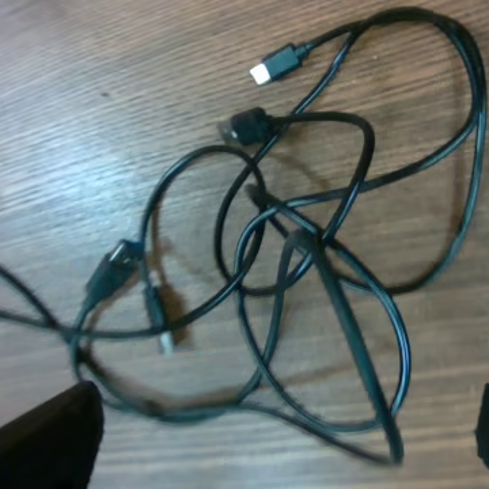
gripper translation to the plug near column 283, row 60: Left by 1 centimeter; up by 6 centimeters; forward by 14 centimeters
